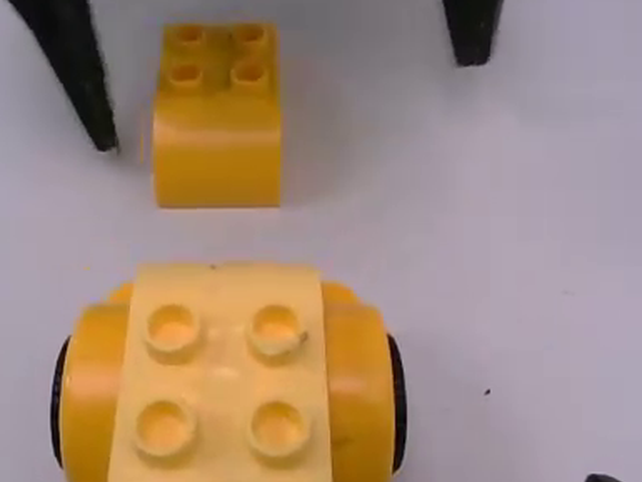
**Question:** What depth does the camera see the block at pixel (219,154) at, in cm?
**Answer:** 15.9

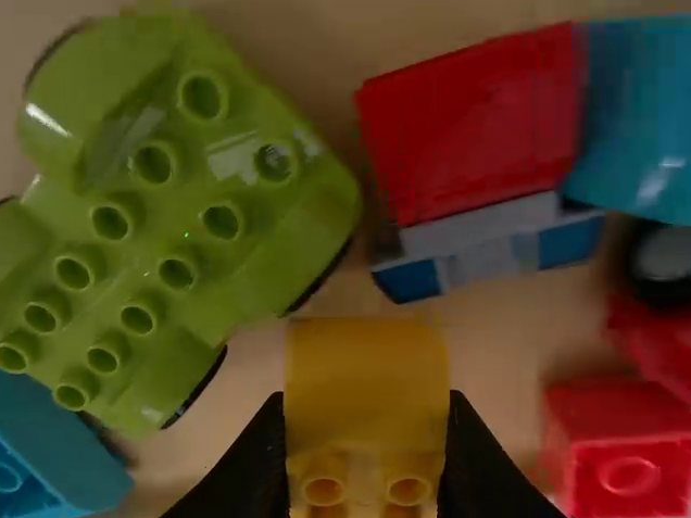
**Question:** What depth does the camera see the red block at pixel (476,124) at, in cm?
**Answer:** 7.1

